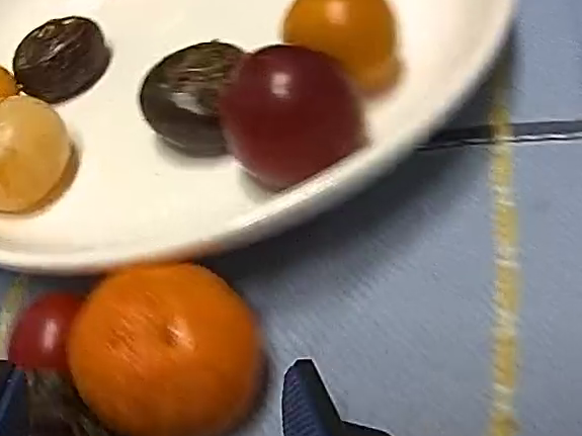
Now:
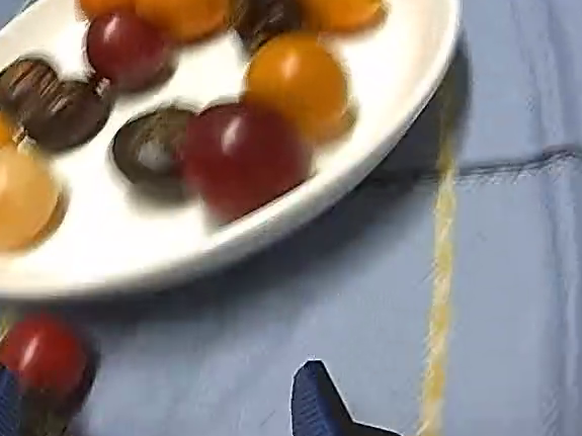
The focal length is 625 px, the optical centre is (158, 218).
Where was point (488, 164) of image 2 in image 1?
[544, 126]
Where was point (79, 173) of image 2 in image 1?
[92, 123]
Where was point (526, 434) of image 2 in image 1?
out of view
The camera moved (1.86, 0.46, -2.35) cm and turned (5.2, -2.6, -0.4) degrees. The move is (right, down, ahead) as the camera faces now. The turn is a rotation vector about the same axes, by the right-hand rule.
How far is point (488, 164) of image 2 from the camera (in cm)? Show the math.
Match in image 1: (544, 126)
Lens distortion: too large to triangulate
Depth: about 18.7 cm
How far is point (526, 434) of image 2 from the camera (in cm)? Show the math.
Match in image 1: out of view, so can't triangulate
Depth: about 12.9 cm
